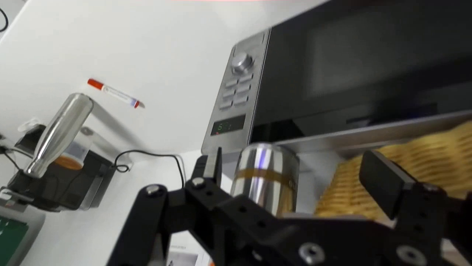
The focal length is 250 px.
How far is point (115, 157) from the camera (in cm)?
111.7
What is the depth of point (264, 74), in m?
0.366
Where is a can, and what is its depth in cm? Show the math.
Position in the image: (265, 173)
Edge pixels: (235, 171), (297, 185)
Apparent size = √((297 − 235)² + (185 − 171)²) = 64 px
True size ≈ 6.8 cm
Distance = focal length × true size / apparent size = 250 × 6.8 / 64 = 26.6 cm
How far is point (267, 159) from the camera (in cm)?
26.6
